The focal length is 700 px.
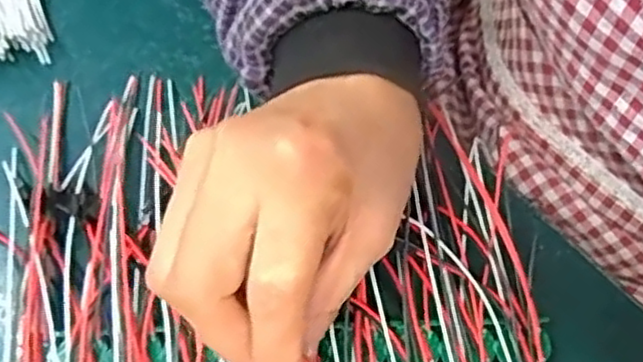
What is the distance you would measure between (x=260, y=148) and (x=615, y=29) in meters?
0.13

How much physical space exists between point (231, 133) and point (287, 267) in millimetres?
46

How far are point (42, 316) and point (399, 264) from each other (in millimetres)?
146

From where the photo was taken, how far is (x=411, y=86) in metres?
0.29

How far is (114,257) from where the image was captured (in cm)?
30.8

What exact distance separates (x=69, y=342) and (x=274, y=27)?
0.494 feet

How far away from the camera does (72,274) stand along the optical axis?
31.0 centimetres

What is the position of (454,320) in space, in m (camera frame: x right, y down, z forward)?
(0.054, 0.056, 0.271)

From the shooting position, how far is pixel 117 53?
39.7 cm

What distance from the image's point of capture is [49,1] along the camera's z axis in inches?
16.68

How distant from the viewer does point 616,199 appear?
1.072 ft

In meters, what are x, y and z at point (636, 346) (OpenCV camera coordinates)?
(0.127, 0.066, 0.258)

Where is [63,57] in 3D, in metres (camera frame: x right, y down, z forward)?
(-0.129, -0.062, 0.402)

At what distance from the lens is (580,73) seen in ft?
0.88

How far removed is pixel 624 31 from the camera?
8.98 inches

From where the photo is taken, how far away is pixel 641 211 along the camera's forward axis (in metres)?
0.32

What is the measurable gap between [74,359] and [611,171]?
252 millimetres
